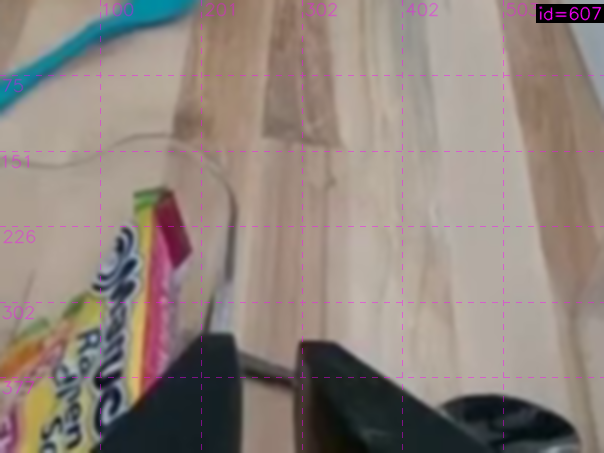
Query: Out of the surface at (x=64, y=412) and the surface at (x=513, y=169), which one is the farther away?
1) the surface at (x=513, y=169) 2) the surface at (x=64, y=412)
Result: 1) the surface at (x=513, y=169)
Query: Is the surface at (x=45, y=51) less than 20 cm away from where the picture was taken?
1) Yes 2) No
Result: 2) No
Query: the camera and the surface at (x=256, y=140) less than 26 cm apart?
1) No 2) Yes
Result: 1) No
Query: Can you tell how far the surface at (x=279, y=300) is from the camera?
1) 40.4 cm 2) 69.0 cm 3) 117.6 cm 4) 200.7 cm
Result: 1) 40.4 cm
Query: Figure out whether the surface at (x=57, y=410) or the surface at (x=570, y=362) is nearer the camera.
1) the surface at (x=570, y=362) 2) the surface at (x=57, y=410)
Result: 2) the surface at (x=57, y=410)
